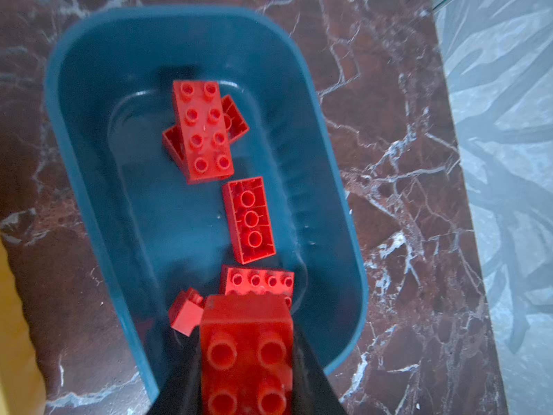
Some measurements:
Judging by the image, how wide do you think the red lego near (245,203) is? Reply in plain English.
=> Width-wise, the red lego near (245,203) comes in at 4 centimetres.
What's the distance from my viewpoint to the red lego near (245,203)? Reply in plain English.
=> The estimated depth of the red lego near (245,203) from the camera is 20 centimetres.
